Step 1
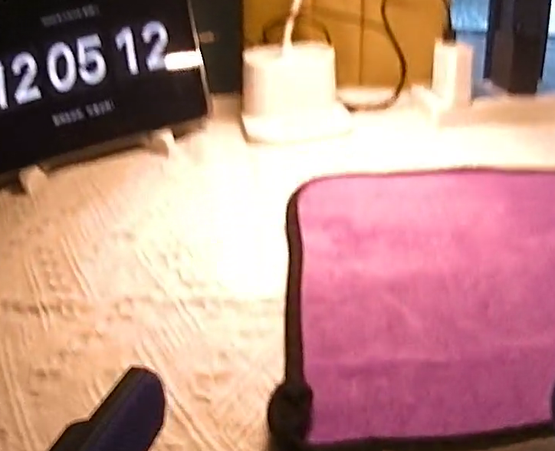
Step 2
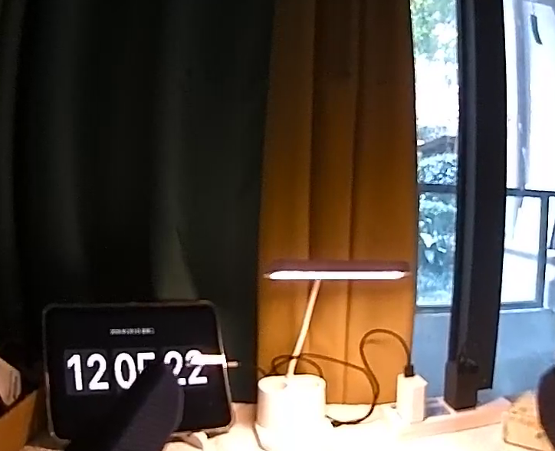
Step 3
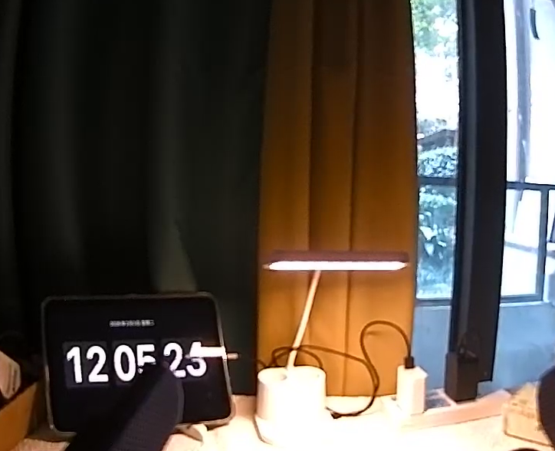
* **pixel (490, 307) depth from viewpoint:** 0.76 m
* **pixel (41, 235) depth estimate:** 0.63 m
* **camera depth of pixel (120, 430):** 0.09 m
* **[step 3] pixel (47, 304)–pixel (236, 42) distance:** 0.44 m
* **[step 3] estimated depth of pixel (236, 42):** 0.63 m
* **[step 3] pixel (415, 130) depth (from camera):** 0.59 m
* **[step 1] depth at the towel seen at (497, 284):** 0.24 m
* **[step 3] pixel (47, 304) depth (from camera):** 0.57 m
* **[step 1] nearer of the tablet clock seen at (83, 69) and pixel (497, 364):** pixel (497, 364)
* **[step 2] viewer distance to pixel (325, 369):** 0.67 m
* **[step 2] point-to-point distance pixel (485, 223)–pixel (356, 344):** 0.31 m
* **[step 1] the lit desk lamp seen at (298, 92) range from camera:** 0.44 m
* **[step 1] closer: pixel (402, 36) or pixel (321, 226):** pixel (321, 226)
